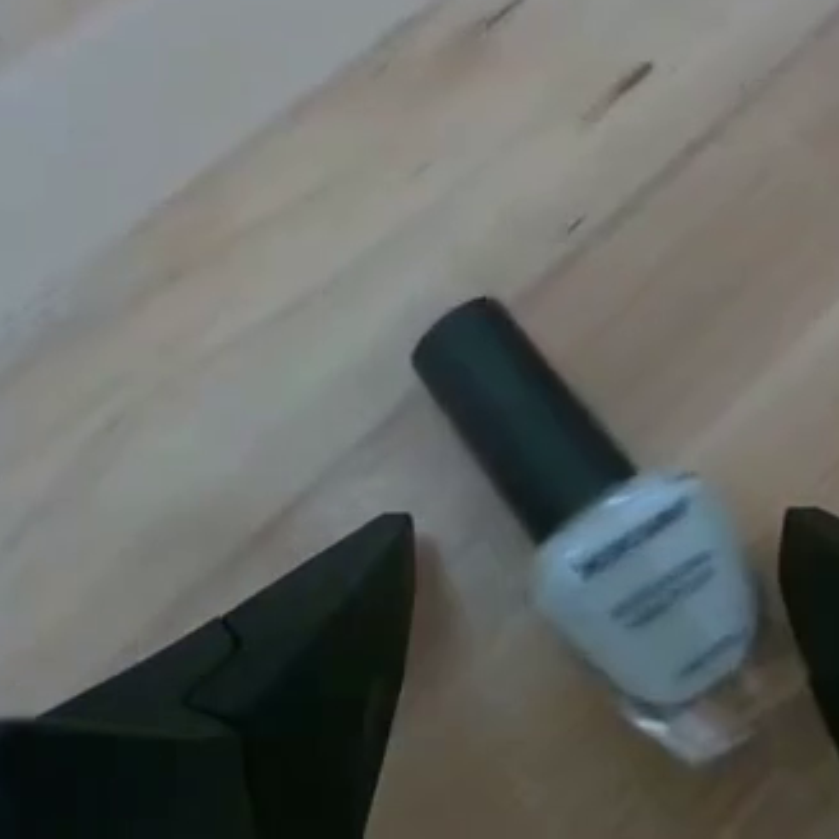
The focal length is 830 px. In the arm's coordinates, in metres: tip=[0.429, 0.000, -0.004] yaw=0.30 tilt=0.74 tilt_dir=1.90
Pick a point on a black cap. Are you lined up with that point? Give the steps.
Black cap: at (553, 459)
Where the gripper would land if it went straight down: (609, 530)
Error right in the picture ≈ -0.008 m
Error up in the picture ≈ 0.009 m
Picture right, in the arm's axes = (cos(yaw), sin(yaw)) = (cos(0.30), sin(0.30)) = (0.955, 0.296)
Picture up, in the arm's axes = (-sin(yaw), cos(yaw)) = (-0.296, 0.955)
Move = error right × picture right + error up × picture up = -0.008 × (0.955, 0.296) + 0.009 × (-0.296, 0.955) = (-0.010, 0.006) m
Goal = tip + move = (0.429, 0.000) + (-0.010, 0.006) = (0.419, 0.006) m
Length of the move = √((-0.010)² + 0.006²) = 0.012 m
Lined up (within 0.02 m)? 0.012 < 0.02, so yes
